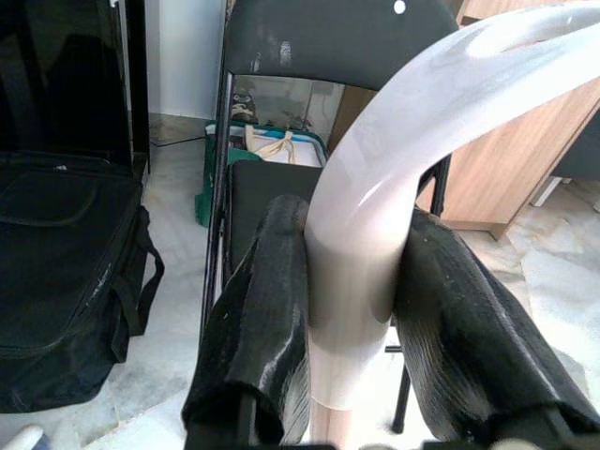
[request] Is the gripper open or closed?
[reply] Closed around a white object.
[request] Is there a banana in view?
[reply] No, there isn't.
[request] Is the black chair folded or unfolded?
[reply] Unfolded.
[request] Is pixel (97, 38) nearer to the camera than the spot located at (376, 235), or the other way round? Use a full sentence.
[reply] From the camera's viewpoint, the closer of the spot located at (376, 235) and pixel (97, 38) is the spot located at (376, 235).
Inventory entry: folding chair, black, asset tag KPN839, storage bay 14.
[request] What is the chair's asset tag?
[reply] KPN839
